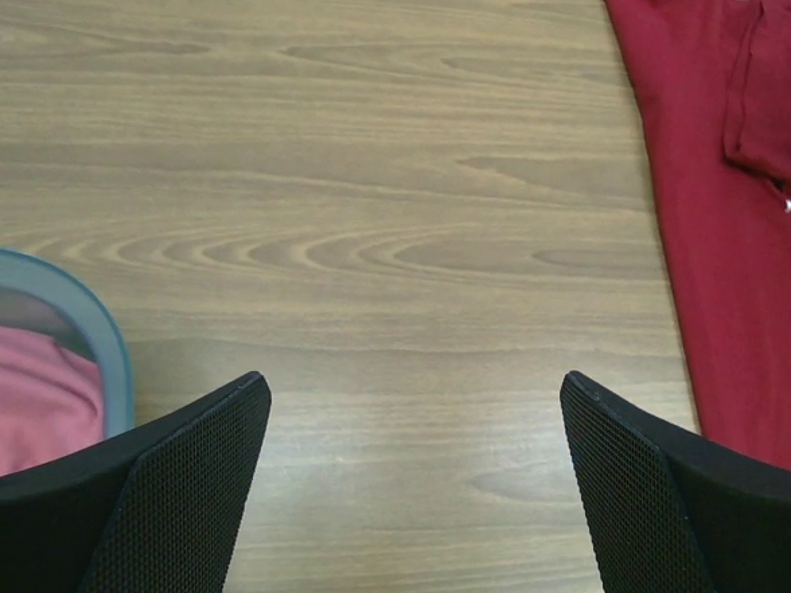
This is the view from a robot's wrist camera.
To be level with the crimson t-shirt @ (x=758, y=164), the gripper must still advance 0.263 m.
Relative to my fingers, the crimson t-shirt @ (x=758, y=164) is on my right.
